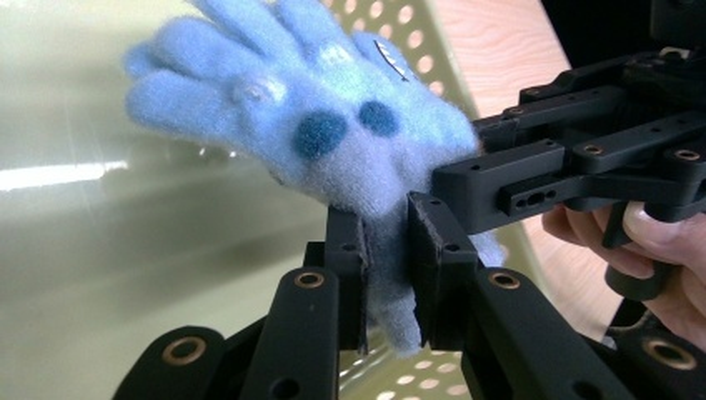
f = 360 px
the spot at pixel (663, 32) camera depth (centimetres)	14.4
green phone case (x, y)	not in the image
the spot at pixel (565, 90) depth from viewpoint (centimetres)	15.5
